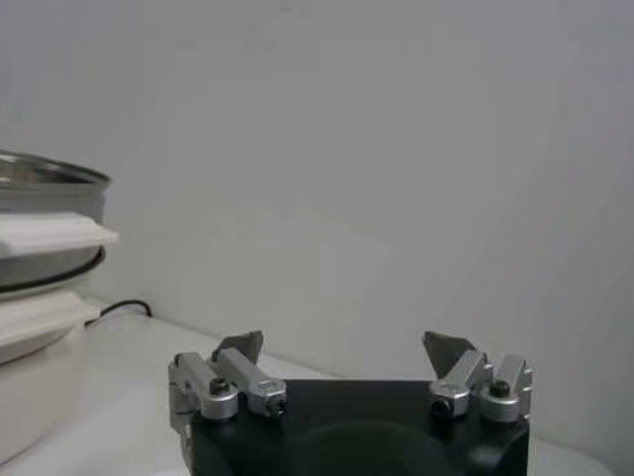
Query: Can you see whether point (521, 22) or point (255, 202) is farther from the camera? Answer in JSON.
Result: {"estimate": "point (255, 202)"}
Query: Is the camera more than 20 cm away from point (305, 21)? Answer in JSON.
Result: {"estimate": true}
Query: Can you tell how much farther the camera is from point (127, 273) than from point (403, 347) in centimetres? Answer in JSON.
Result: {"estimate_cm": 12.3}
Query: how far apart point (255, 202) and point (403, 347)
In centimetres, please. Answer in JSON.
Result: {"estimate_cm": 27.6}
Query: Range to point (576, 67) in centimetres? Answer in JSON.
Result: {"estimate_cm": 44.5}
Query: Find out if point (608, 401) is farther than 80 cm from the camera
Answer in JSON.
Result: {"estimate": false}
